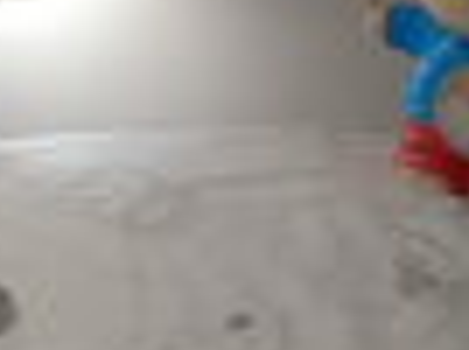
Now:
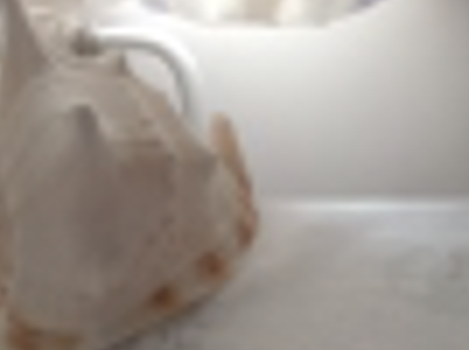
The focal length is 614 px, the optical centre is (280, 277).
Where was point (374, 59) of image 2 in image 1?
[121, 29]
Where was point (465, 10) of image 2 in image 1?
out of view
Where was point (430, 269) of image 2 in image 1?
[59, 182]
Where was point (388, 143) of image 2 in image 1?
[140, 106]
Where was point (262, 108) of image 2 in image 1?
[29, 80]
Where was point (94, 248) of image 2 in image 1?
out of view
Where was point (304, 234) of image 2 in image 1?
out of view
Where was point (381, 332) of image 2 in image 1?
out of view
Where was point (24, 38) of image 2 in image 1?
out of view
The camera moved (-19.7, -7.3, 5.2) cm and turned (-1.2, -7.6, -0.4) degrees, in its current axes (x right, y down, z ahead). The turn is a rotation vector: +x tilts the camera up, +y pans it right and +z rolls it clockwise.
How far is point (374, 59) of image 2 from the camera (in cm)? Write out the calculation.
Same point in image 1: (121, 29)
Lens distortion: too large to triangulate
Depth by eye ~ 62.6 cm
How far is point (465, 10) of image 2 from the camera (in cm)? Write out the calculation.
Same point in image 1: out of view, so can't triangulate
Depth by eye ~ 58.1 cm
